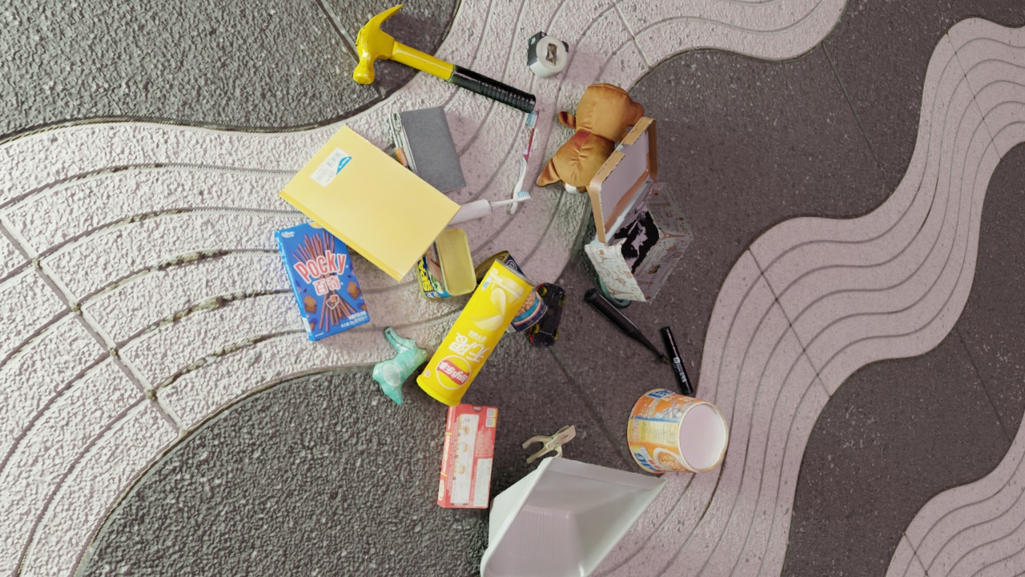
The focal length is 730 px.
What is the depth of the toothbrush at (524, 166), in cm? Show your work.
Opposite edges: (535, 110), (514, 213)
Actual size across the view ≈ 17.3 cm
Size in pixels = sqrt((535 - 514)^2 + (213 - 110)^2) = 105 px
Depth = focal length * actual size / size in pixels = 730 * 17.3 / 105 = 120.3 cm
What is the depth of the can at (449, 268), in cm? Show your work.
Opposite edges: (444, 229), (458, 296)
Actual size across the view ≈ 9.9 cm
Size in pixels = sqrt((458 - 444)^2 + (296 - 229)^2) = 68 px
Depth = focal length * actual size / size in pixels = 730 * 9.9 / 68 = 106.3 cm
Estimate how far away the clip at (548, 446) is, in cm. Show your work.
Opposite edges: (522, 448), (575, 431)
Actual size across the view ≈ 8.9 cm
Size in pixels = sqrt((575 - 522)^2 + (448 - 431)^2) = 56 px
Depth = focal length * actual size / size in pixels = 730 * 8.9 / 56 = 116.0 cm
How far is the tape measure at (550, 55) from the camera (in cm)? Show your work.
Opposite edges: (542, 31), (542, 78)
Actual size across the view ≈ 7.7 cm
Size in pixels = 78 - 31 = 47 px
Depth = focal length * actual size / size in pixels = 730 * 7.7 / 47 = 119.6 cm
